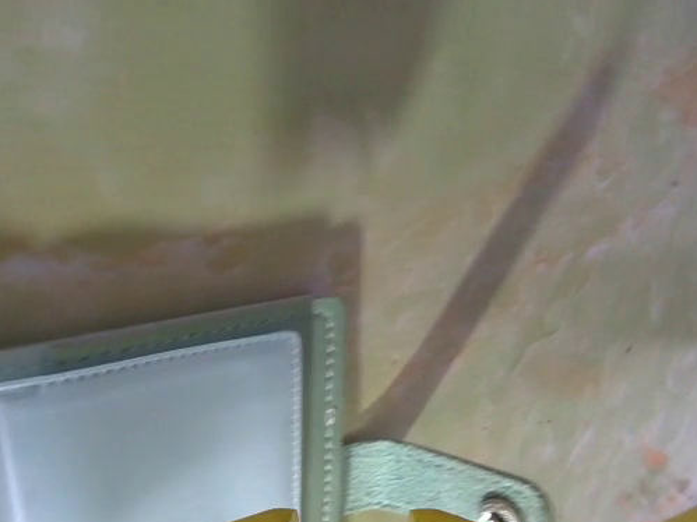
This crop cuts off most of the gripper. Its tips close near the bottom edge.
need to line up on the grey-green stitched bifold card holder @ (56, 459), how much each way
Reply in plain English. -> Getting the TCP in line with the grey-green stitched bifold card holder @ (56, 459) takes 4.7 cm to the left and 1.3 cm up.
